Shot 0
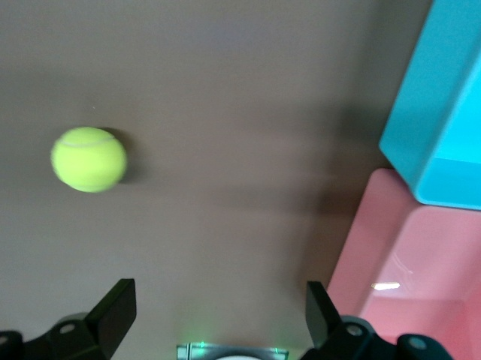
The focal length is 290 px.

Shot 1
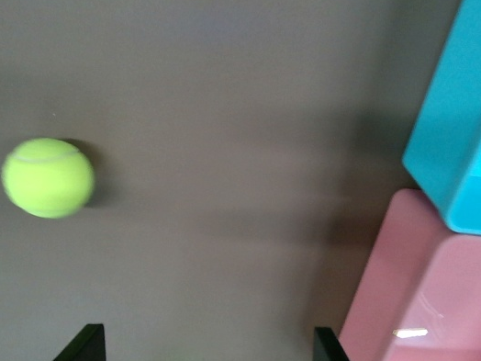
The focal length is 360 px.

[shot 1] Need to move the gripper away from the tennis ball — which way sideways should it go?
right
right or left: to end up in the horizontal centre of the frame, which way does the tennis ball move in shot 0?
right
